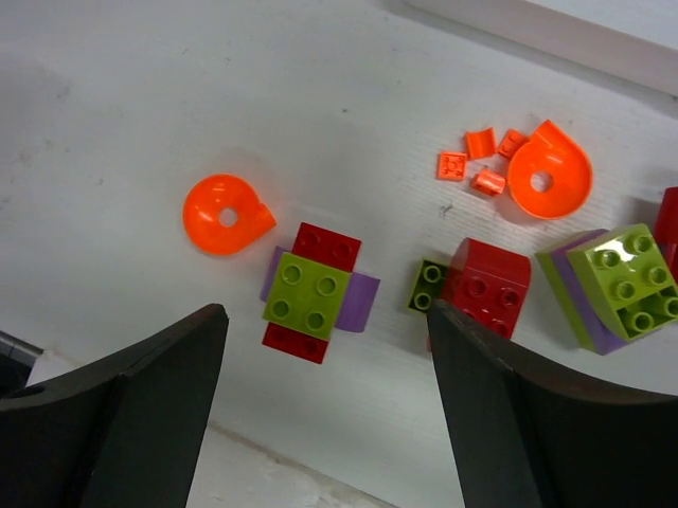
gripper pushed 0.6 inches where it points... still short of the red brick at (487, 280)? yes
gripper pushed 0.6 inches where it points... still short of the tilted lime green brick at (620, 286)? yes
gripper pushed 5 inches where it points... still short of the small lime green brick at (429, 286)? no
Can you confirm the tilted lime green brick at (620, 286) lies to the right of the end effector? yes
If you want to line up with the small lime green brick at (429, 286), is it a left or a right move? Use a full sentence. To bring the tool in line with the small lime green brick at (429, 286), nudge it right.
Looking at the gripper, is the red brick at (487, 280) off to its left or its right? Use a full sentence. To bring the tool in line with the red brick at (487, 280), nudge it right.
